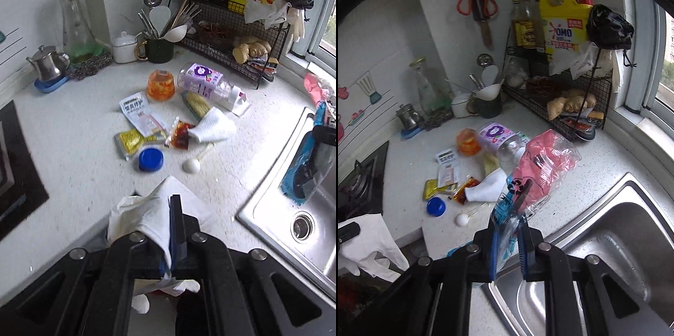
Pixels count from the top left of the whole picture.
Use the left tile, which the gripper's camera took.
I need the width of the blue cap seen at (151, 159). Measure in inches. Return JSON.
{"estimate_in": 1.7}
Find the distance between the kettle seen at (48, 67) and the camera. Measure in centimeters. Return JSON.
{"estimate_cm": 43.5}
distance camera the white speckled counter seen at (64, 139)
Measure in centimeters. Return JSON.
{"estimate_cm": 37.5}
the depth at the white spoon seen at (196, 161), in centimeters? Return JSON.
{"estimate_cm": 33.7}
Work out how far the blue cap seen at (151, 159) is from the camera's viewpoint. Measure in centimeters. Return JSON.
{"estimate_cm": 32.8}
